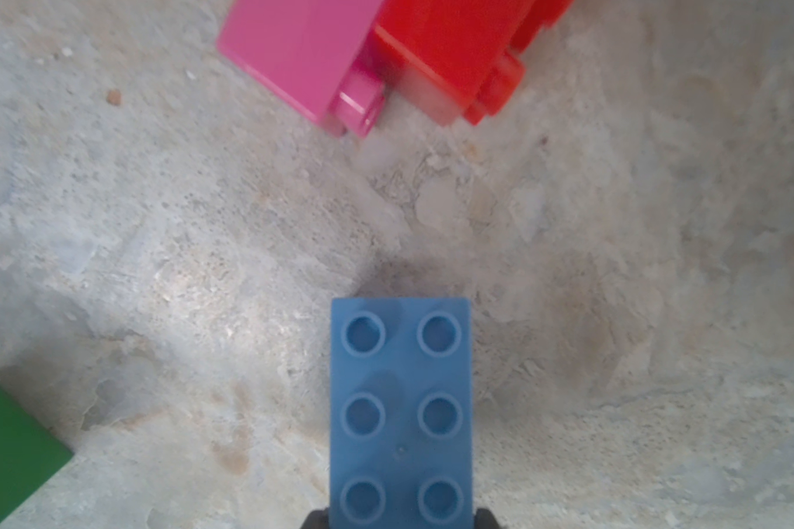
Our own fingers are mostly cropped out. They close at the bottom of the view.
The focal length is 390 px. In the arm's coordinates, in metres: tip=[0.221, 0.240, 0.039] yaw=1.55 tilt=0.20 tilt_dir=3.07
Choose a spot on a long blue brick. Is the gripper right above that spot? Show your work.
Long blue brick: at (402, 416)
Where the gripper would land: (400, 524)
Error right in the image ~ -0.001 m
Error up in the image ~ 0.025 m
Image right, in the arm's axes = (cos(yaw), sin(yaw)) = (cos(1.55), sin(1.55)) = (0.021, 1.000)
Image up, in the arm's axes = (-sin(yaw), cos(yaw)) = (-1.000, 0.021)
Move = error right * image right + error up * image up = -0.001 * (0.021, 1.000) + 0.025 * (-1.000, 0.021) = (-0.025, 0.000) m
New position = tip + move = (0.221, 0.240) + (-0.025, 0.000) = (0.196, 0.240) m
Distance to move = sqrt((-0.025)**2 + 0.000**2) = 0.025 m
Lined up (within 0.02 m)? 0.025 >= 0.02, so no
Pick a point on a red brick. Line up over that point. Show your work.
Red brick: at (466, 21)
Where the gripper would land: (400, 524)
Error right in the image ~ 0.010 m
Error up in the image ~ 0.097 m
Image right, in the arm's axes = (cos(yaw), sin(yaw)) = (cos(1.55), sin(1.55)) = (0.021, 1.000)
Image up, in the arm's axes = (-sin(yaw), cos(yaw)) = (-1.000, 0.021)
Move = error right * image right + error up * image up = 0.010 * (0.021, 1.000) + 0.097 * (-1.000, 0.021) = (-0.097, 0.012) m
New position = tip + move = (0.221, 0.240) + (-0.097, 0.012) = (0.124, 0.252) m
Distance to move = sqrt((-0.097)**2 + 0.012**2) = 0.098 m
Lined up before moving (within 0.02 m)? 0.098 >= 0.02, so no
